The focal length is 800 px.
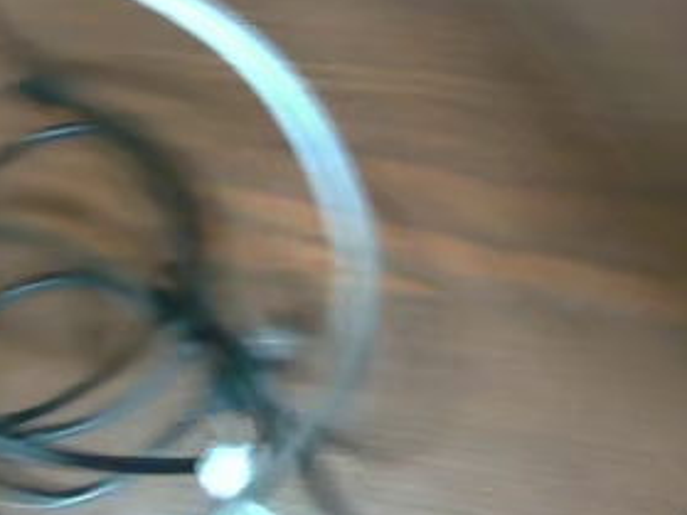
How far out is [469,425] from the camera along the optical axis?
0.287 meters

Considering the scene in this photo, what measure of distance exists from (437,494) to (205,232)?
0.134m

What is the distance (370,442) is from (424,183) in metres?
0.100

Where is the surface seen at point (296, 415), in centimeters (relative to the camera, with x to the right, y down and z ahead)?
(-1.8, 5.9, 29.6)

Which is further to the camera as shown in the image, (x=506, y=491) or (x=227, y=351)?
(x=227, y=351)

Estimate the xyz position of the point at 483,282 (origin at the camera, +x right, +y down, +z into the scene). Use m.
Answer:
(0.052, 0.009, 0.299)

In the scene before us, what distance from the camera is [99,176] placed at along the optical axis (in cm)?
33.1

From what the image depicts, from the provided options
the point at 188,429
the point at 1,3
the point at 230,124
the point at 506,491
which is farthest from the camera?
the point at 1,3

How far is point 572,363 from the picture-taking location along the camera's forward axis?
28.7 cm

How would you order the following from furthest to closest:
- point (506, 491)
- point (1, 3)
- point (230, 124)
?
1. point (1, 3)
2. point (230, 124)
3. point (506, 491)

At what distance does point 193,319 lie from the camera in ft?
1.018

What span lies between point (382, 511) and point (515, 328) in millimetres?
82

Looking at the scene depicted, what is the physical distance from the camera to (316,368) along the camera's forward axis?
0.299 m

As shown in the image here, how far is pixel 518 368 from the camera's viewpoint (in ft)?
0.950

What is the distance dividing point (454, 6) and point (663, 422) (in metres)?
0.179

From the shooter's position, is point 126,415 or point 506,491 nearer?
point 506,491

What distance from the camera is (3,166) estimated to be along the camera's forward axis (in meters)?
0.338

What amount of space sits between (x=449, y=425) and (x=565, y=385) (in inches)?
1.72

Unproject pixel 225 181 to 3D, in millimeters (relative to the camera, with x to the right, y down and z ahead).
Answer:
(-48, -30, 322)

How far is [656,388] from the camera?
0.923 feet

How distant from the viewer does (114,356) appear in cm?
31.1

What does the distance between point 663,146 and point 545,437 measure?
0.384 ft

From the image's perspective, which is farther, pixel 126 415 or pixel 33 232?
pixel 33 232
